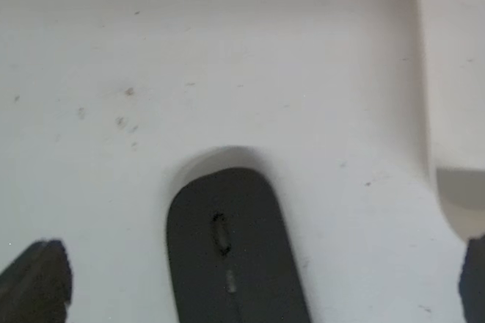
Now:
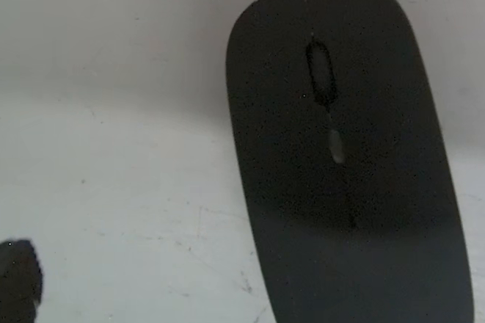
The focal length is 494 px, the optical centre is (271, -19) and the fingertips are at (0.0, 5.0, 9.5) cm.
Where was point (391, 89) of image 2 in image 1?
[264, 240]
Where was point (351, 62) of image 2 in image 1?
[239, 224]
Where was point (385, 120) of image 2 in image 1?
[261, 261]
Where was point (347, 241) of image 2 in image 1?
out of view
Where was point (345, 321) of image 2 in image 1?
out of view
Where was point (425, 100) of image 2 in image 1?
[286, 246]
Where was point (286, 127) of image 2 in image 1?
[200, 270]
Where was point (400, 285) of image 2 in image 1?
out of view
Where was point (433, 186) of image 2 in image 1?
[294, 304]
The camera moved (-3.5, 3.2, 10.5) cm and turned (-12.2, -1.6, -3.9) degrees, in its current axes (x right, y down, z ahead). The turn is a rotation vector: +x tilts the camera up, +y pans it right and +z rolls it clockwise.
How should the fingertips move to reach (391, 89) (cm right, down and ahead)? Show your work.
Match in image 1: (264, 240)
Lens distortion: small
With the camera's turn undone = (264, 240) rotated by (12.2, 1.6, 3.9) degrees = (265, 117)
Disparity in x = 265 - 391 = -126 px
Pixels from centre = 265 - 271 = -6 px
Depth = (focal length * move right - pixels from centre * move ahead) / disparity = (494 * (-3.5) - (-6) * 10.5) / (-126) = (-1729 - (-63)) / (-126) = -1666 / (-126) = 13.2 cm
Right of the camera ~ 3.2 cm
Down from the camera ~ 2.7 cm
Offset = (right, down, depth) - fingertips = (3.2, 2.7, 13.2) - (0.0, 5.0, 9.5) = (3.2, -2.3, 3.7) cm
Between the fingers? no
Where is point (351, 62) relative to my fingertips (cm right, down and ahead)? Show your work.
Match in image 1: (239, 224)
Lens distortion: small
With the camera's turn undone = (239, 224) rotated by (12.2, 1.6, 3.9) degrees = (243, 102)
Disparity in x = 243 - 351 = -108 px
Pixels from centre = 243 - 271 = -28 px
Depth = (focal length * move right - pixels from centre * move ahead) / disparity = (494 * (-3.5) - (-28) * 10.5) / (-108) = (-1729 - (-294)) / (-108) = -1435 / (-108) = 13.3 cm
Right of the camera ~ 2.1 cm
Down from the camera ~ 2.0 cm
Offset = (right, down, depth) - fingertips = (2.1, 2.0, 13.3) - (0.0, 5.0, 9.5) = (2.1, -3.0, 3.8) cm
Between the fingers? no
